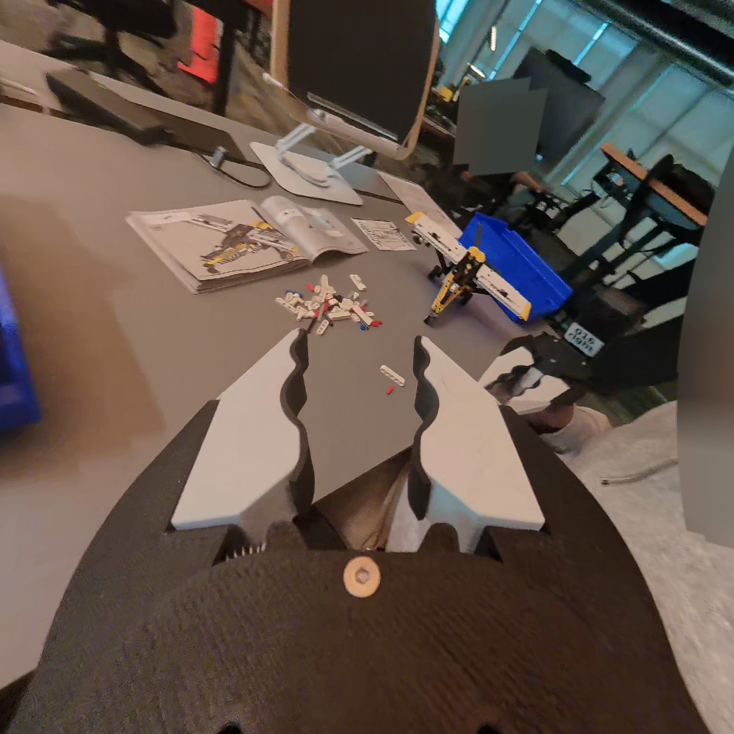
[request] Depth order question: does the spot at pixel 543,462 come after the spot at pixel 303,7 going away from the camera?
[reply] No.
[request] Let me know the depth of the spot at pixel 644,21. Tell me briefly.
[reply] Depth: 445.4cm.
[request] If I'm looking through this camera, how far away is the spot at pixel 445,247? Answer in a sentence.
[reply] It's about 58.2cm away.
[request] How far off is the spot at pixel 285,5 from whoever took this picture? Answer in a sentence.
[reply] The camera is 40.7cm from the spot at pixel 285,5.
